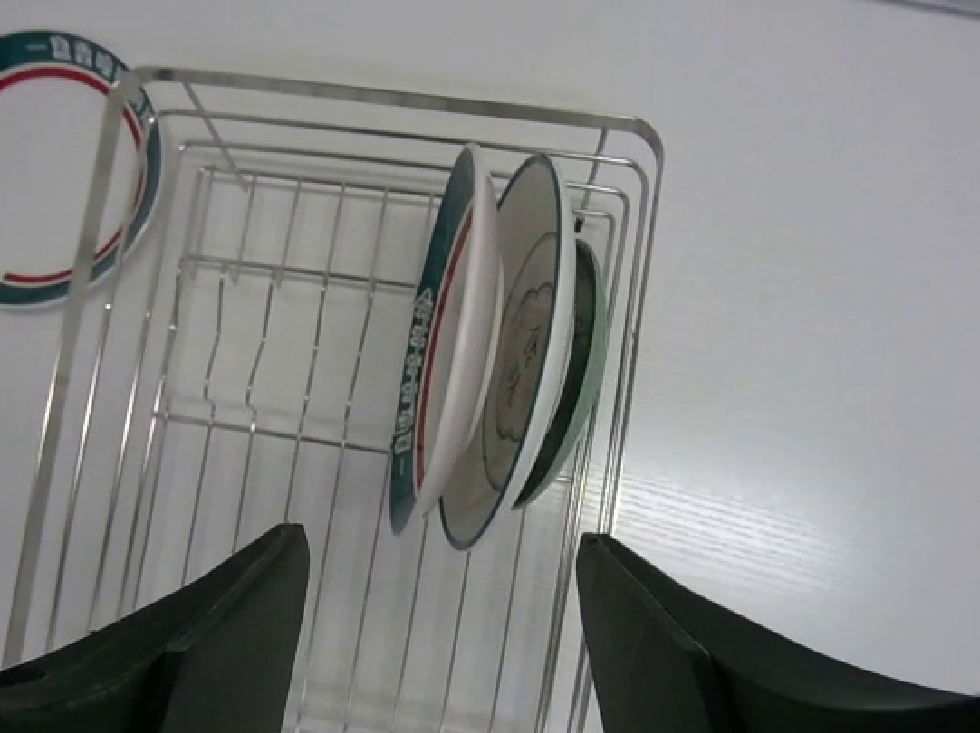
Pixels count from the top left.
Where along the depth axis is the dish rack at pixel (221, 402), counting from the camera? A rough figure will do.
49cm
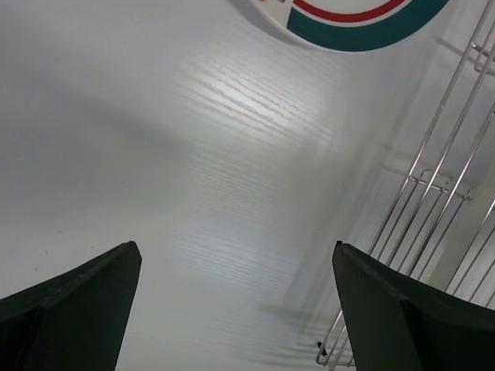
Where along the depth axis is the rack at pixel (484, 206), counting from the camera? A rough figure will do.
22cm
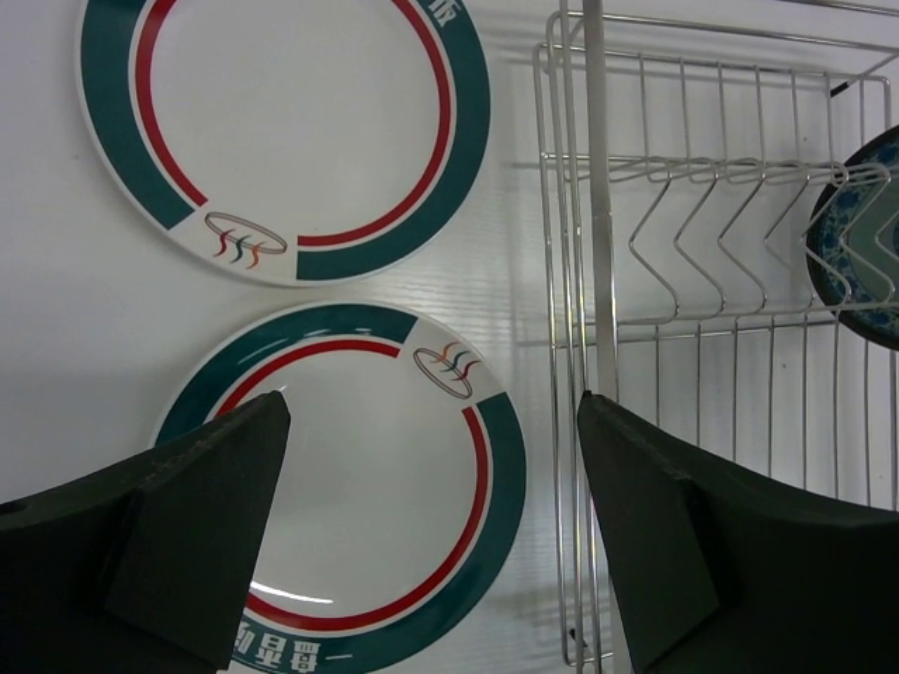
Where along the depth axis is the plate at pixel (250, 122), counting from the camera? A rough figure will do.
28cm
